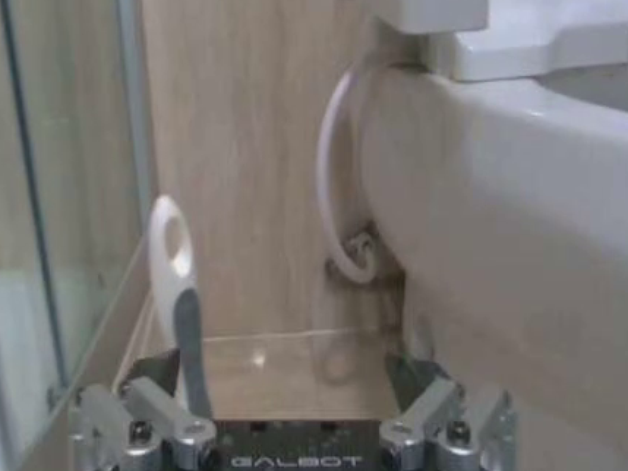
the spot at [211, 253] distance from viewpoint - 841 millimetres
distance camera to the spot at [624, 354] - 353 millimetres
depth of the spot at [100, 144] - 647 millimetres
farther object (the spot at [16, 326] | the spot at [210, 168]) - The spot at [210, 168]
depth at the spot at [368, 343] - 929 millimetres
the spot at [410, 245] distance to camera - 578 millimetres
